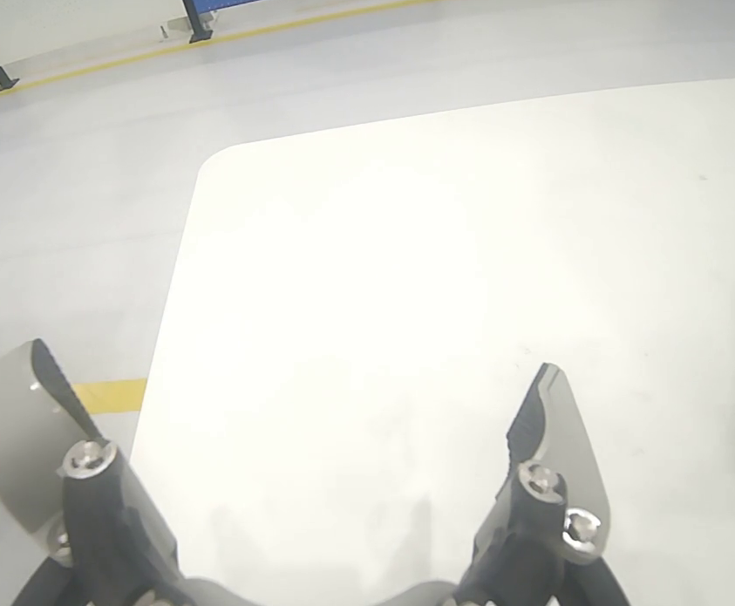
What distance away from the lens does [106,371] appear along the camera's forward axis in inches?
45.82

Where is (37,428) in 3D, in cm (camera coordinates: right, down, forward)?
(-7.0, 2.6, 7.8)

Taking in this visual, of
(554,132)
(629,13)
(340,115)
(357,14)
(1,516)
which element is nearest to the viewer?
(554,132)

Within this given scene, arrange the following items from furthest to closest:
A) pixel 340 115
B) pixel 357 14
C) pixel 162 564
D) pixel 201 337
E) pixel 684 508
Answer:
pixel 357 14 > pixel 340 115 > pixel 201 337 > pixel 684 508 > pixel 162 564

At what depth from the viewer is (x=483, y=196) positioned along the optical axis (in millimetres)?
440

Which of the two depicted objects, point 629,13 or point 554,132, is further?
point 629,13

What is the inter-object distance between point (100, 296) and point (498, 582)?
1.600m

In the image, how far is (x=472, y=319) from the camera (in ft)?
1.125

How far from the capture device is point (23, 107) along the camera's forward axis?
247.2 cm

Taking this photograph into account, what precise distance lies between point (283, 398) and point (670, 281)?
320 mm

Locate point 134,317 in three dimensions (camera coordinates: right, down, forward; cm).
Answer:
(-75.9, 4.3, 128.8)

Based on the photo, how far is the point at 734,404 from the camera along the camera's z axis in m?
0.285

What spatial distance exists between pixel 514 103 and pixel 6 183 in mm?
2423

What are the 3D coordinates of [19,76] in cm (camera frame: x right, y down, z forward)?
(-246.7, -164.1, 276.0)

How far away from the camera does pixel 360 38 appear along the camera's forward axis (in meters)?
2.413

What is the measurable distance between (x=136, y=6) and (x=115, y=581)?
3.456 meters

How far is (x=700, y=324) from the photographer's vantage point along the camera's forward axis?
0.327 meters

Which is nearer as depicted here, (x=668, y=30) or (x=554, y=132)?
(x=554, y=132)

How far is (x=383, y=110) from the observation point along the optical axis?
1.893 metres

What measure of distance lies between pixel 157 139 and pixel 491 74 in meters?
1.566

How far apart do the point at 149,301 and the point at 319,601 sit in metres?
1.320

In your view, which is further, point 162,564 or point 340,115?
point 340,115

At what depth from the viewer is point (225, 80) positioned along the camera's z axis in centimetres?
229.1
